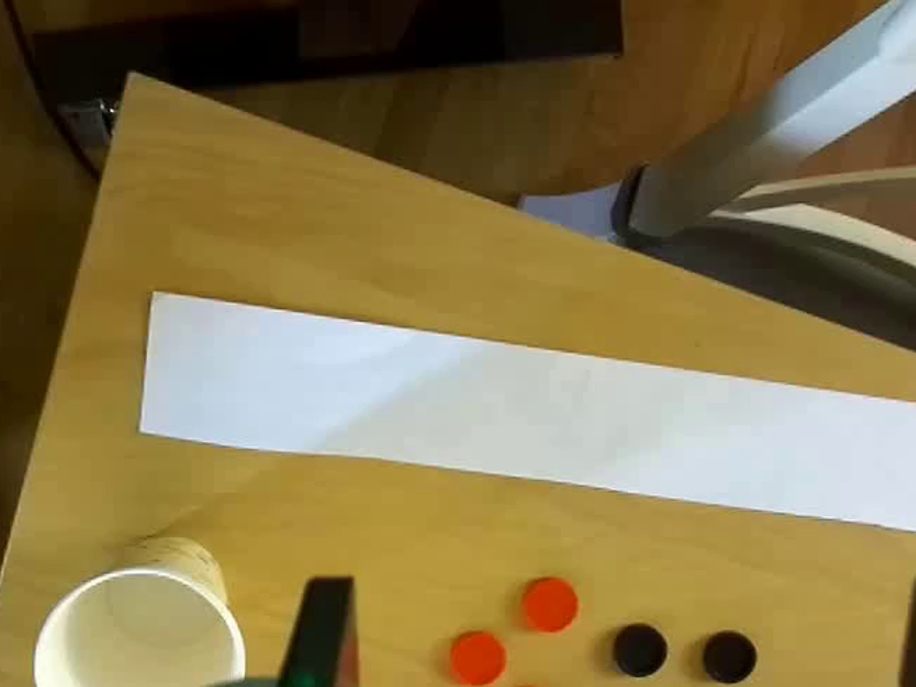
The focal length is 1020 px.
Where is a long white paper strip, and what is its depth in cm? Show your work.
Pixel: (662, 427)
Edges: (657, 496), (676, 369)
Size in the image = √((676 − 657)² + (496 − 369)²) = 128 px
Physical size ≈ 7.3 cm
Distance = focal length × physical size / size in the image = 1020 × 7.3 / 128 = 58.2 cm
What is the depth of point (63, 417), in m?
0.54
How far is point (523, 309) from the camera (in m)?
0.56
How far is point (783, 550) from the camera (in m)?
0.60
